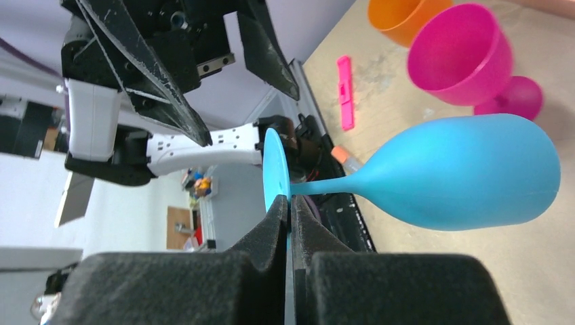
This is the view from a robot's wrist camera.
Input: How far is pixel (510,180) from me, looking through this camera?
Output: around 0.13 m
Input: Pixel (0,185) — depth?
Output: around 2.13 m
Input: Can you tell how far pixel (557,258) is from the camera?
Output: around 0.31 m
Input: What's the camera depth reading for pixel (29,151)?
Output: around 0.95 m
